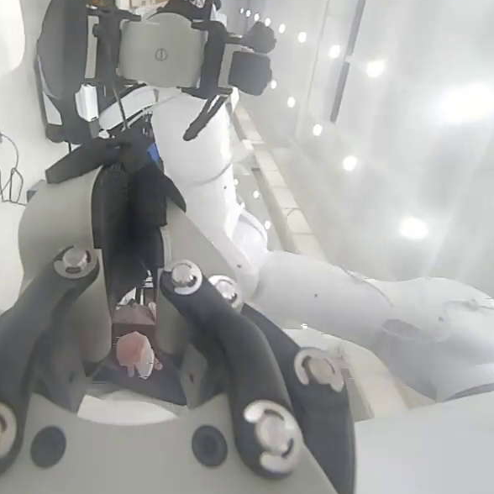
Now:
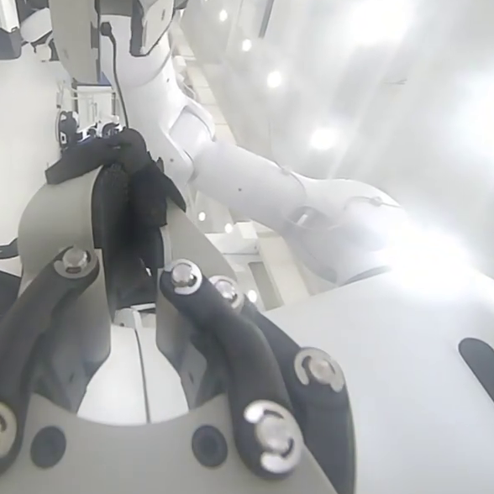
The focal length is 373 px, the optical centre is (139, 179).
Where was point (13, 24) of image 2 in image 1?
[94, 115]
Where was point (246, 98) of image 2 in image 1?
[320, 182]
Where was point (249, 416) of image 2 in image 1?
on the gripper
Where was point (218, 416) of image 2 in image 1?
on the gripper
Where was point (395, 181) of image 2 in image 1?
out of view
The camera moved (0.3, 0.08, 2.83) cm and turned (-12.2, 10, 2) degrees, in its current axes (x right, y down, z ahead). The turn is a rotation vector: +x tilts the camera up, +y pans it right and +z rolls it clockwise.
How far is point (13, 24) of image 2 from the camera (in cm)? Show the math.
Match in image 1: (94, 115)
Lens distortion: small
Without the rotation = (94, 115) rotated by (12.2, -10, -2) degrees = (16, 27)
Disparity in x = 16 - 13 = 3 px, too small to triangulate
Depth by eye ≈ 237.1 cm
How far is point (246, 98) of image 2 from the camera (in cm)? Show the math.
Match in image 1: (320, 182)
Lens distortion: small
Without the rotation = (320, 182) rotated by (12.2, -10, -2) degrees = (247, 99)
Disparity in x = 247 - 246 = 1 px, too small to triangulate
Depth by eye ≈ 633.9 cm
